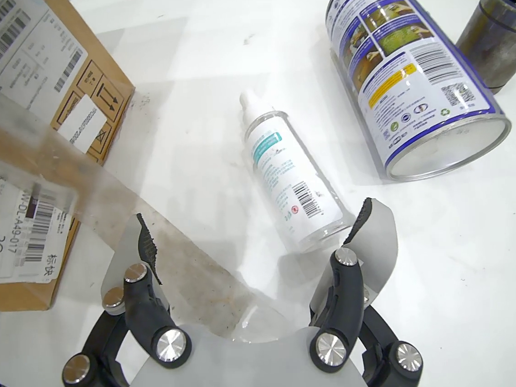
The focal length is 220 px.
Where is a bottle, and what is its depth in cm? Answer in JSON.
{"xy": [310, 209], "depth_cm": 13.2}
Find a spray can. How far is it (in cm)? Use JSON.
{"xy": [432, 117], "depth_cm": 11.0}
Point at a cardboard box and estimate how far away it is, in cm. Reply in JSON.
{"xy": [41, 55], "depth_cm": 15.9}
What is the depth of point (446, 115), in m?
0.107
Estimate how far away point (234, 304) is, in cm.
14.9
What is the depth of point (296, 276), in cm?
14.9
